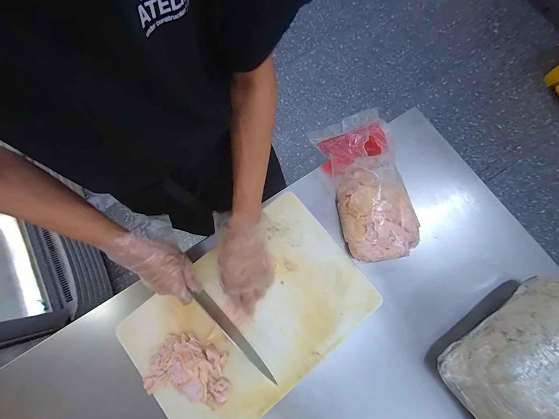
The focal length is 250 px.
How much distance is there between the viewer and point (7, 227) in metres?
1.009

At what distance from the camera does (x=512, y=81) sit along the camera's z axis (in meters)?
1.602

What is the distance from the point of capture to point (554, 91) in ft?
4.903

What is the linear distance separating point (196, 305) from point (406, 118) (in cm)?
62.8

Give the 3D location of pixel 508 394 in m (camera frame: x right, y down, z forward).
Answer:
(0.337, 0.272, 0.370)

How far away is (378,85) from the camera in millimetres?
1600

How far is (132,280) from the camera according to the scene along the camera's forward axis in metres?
1.320

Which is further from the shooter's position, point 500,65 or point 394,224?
point 500,65

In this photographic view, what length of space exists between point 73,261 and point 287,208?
3.729ft

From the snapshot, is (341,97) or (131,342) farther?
(341,97)

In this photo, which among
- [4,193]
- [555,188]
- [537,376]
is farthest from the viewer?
[555,188]

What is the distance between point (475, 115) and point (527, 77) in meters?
0.459

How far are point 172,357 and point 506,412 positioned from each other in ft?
1.781

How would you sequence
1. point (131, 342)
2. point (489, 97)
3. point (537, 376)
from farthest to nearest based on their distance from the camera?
1. point (489, 97)
2. point (131, 342)
3. point (537, 376)

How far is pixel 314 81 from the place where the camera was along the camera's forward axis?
63.36 inches

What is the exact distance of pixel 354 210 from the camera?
0.503 meters

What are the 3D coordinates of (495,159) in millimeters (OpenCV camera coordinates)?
(1269, -292, 1476)

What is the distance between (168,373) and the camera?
1.504 feet

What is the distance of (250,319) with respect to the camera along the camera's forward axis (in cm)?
47.8

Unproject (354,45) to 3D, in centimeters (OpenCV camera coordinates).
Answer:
(50.2, -109.9, 168.6)

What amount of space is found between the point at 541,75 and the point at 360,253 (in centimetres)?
211.5

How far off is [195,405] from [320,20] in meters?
2.151
